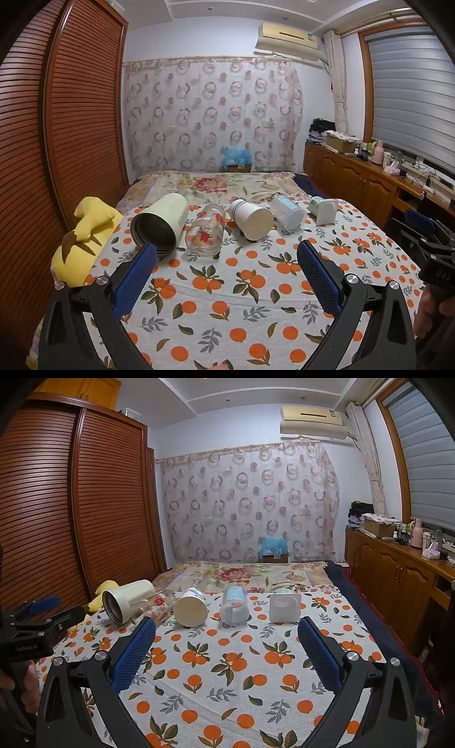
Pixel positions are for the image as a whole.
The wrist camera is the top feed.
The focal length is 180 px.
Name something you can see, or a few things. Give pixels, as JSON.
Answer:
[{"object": "cream air conditioner", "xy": [287, 40]}]

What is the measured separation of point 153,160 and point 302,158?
81.28 inches

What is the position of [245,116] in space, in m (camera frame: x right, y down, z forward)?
(0.231, -0.964, 2.046)

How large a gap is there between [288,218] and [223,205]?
2.370 ft

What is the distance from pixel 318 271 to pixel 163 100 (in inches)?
90.02

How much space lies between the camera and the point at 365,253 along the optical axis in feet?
0.901

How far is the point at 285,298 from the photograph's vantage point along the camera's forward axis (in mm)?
214

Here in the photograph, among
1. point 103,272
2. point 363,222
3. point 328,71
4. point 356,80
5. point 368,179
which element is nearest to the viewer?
point 103,272

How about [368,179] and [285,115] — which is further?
[285,115]

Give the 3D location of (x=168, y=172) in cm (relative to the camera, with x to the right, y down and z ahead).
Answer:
(-53.3, -19.7, 152.9)

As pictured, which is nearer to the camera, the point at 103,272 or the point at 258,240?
the point at 103,272

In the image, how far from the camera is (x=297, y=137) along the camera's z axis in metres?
2.194

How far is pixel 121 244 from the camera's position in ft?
1.005

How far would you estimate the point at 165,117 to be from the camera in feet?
6.354

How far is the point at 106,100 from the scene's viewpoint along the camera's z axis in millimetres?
840

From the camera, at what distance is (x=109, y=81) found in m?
0.800

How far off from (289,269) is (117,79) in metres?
1.462

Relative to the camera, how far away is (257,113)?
6.644ft
